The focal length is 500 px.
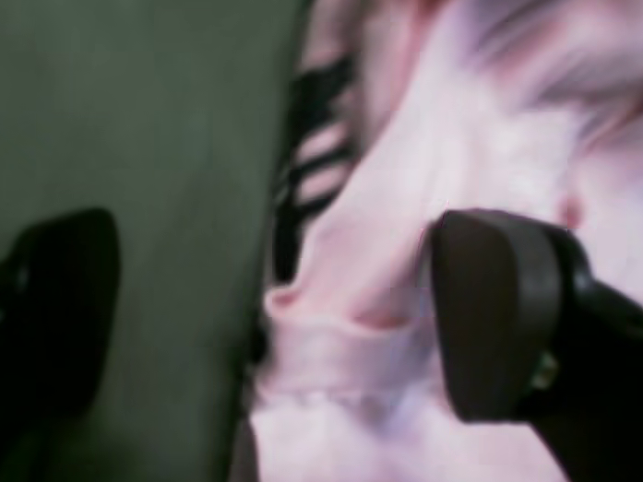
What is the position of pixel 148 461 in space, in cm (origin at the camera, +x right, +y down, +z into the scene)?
(-4.8, 6.2, 13.3)

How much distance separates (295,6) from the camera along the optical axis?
125 millimetres

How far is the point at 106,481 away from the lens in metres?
0.128

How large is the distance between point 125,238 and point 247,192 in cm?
3.2

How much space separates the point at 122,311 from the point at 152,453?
1.73 inches

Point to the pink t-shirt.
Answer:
(510, 145)

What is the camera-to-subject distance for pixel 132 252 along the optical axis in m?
0.119

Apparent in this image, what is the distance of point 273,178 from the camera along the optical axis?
12.8cm

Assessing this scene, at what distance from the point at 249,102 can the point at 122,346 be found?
69 mm

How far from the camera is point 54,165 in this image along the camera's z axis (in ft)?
0.350

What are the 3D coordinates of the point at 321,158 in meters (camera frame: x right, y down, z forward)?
(0.000, -0.019, 0.119)

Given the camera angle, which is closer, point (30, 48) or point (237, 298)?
point (30, 48)

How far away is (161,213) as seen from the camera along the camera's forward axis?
0.120 m

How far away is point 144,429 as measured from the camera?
130 mm

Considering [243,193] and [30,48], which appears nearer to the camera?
[30,48]

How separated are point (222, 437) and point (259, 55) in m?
0.105

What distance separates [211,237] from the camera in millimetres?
127

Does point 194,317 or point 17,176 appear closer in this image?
point 17,176
